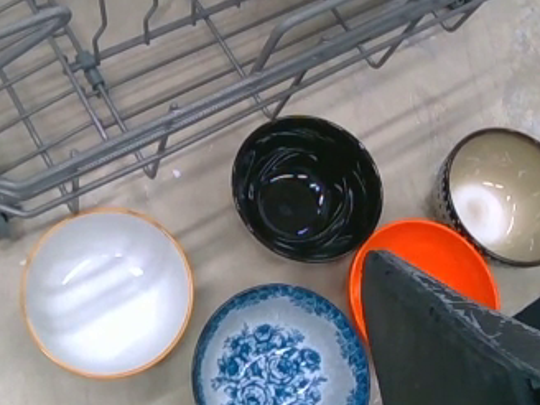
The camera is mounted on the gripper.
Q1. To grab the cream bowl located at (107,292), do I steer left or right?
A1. Left.

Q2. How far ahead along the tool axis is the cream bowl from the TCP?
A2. 6.2 inches.

